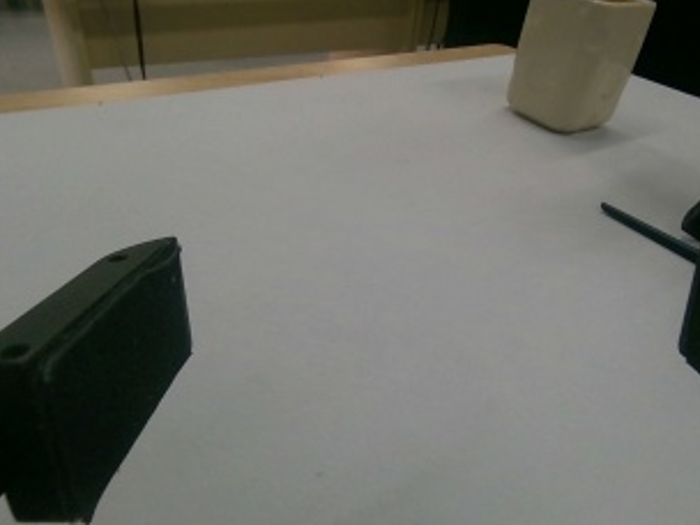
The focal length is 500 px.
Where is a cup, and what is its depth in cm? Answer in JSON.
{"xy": [588, 21], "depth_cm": 38.7}
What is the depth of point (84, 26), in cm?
133.8
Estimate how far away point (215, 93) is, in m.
0.431
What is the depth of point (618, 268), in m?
0.287
